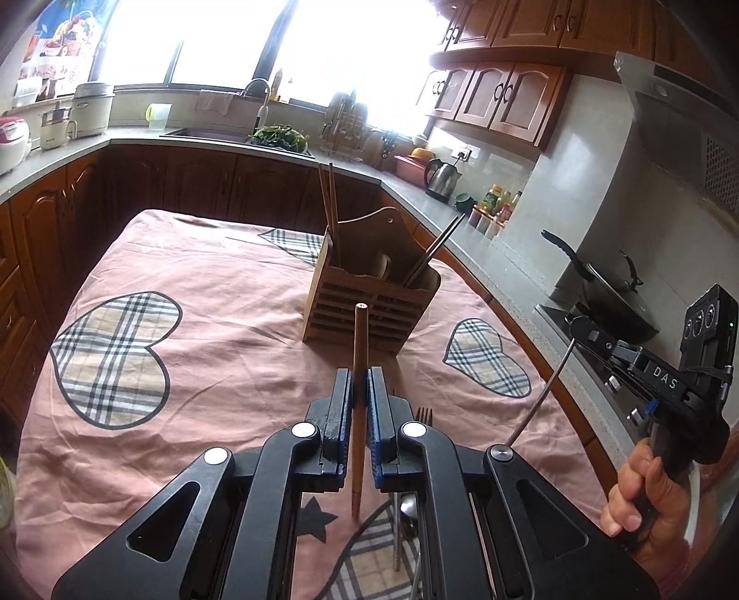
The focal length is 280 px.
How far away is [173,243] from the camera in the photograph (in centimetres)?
43.2

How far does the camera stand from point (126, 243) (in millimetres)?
372

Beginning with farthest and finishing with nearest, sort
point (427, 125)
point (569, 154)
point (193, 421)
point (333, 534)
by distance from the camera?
point (427, 125) → point (569, 154) → point (193, 421) → point (333, 534)

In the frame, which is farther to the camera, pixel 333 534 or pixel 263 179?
pixel 263 179

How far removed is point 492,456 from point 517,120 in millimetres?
1299

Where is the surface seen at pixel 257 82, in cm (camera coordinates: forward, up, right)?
(126.4, 132.8, -58.9)

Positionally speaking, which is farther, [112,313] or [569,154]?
[569,154]

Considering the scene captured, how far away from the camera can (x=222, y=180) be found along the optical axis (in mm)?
1139

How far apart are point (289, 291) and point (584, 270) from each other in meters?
0.74

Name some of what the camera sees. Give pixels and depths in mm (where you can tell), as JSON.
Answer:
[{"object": "metal chopstick", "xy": [541, 397]}, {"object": "wrinkled pink cloth", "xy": [222, 369], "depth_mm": 282}, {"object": "brown wooden chopstick", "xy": [359, 369]}, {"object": "slatted wooden utensil holder", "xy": [373, 305]}]

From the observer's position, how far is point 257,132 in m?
1.27

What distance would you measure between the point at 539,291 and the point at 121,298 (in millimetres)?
1049

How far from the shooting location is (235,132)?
4.525 ft

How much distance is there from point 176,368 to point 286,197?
1.19 meters

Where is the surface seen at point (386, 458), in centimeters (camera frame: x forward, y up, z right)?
(6.9, -4.2, 0.8)

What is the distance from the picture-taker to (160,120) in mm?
1056

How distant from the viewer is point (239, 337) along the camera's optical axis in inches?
12.93

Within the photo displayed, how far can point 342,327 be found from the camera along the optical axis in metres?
0.37
